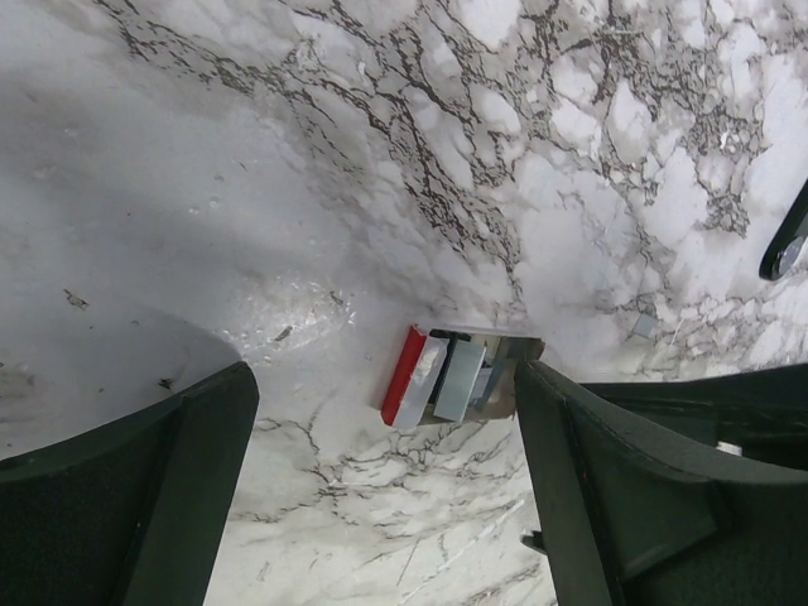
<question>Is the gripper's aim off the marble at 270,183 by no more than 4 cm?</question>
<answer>No.</answer>
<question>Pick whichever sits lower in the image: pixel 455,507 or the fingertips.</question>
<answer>Pixel 455,507.</answer>
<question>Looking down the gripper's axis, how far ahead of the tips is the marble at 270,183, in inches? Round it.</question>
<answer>~1 in.</answer>
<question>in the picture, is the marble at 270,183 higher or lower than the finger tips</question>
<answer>Higher.</answer>
